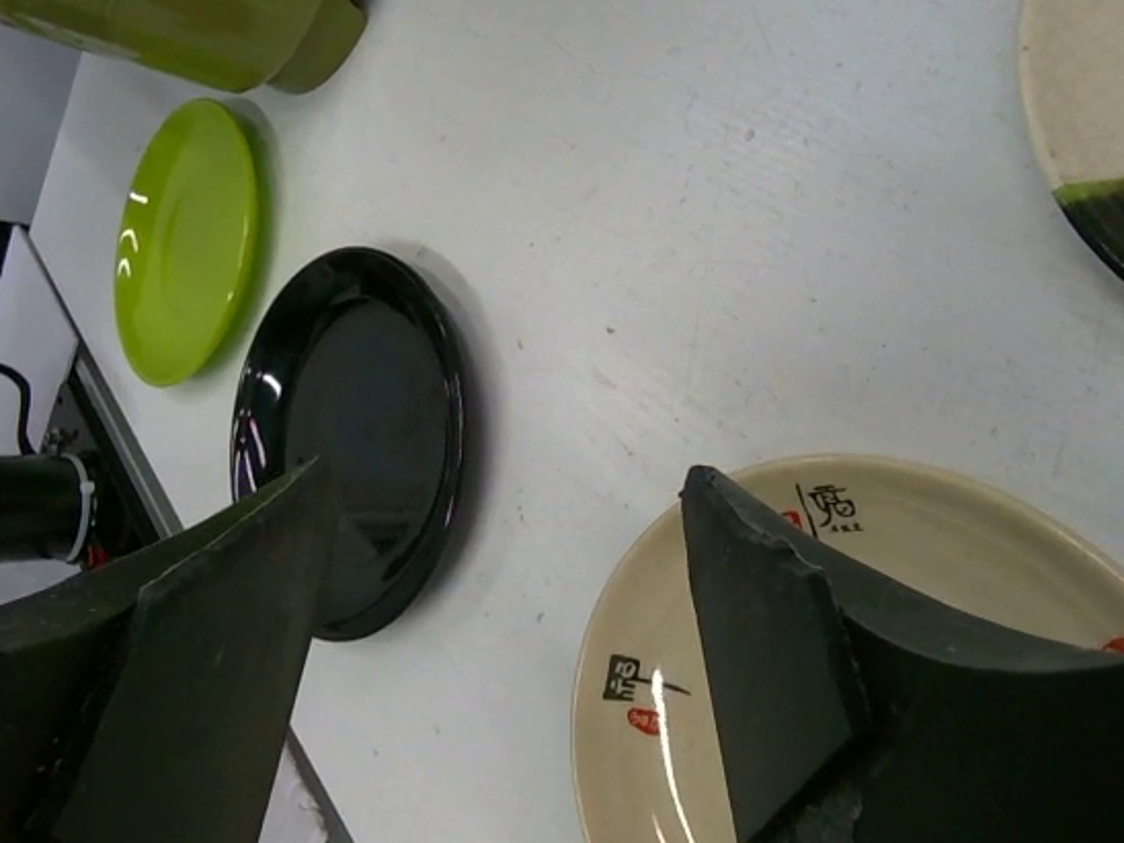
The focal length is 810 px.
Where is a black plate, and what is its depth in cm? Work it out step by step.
Position in the image: (351, 378)
Opposite edges: (348, 249), (348, 638)
Size in the image = 638 − 249 = 389 px
Real size ≈ 14.7 cm
Distance = focal length × real size / size in the image = 810 × 14.7 / 389 = 30.6 cm
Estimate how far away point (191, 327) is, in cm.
42.1
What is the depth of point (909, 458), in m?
0.188
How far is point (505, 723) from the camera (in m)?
0.264
